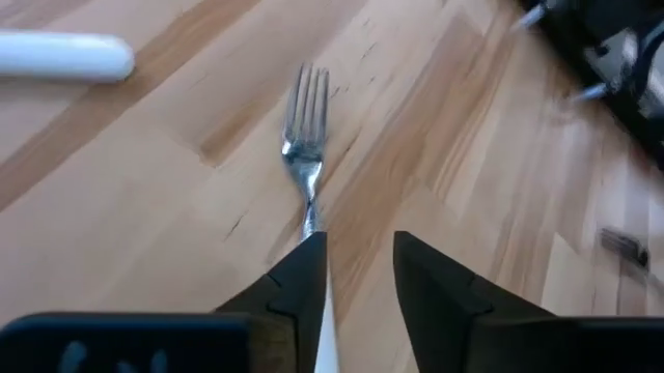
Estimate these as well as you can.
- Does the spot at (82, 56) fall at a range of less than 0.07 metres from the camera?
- no
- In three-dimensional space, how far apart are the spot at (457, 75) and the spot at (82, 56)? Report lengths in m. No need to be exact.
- Roughly 0.23 metres.
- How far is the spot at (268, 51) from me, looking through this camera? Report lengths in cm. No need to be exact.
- It's 18 centimetres away.
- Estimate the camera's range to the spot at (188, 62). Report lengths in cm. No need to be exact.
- Depth: 16 centimetres.
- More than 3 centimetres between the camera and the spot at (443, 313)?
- yes
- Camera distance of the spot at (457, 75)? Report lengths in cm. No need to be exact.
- Somewhere near 25 centimetres.
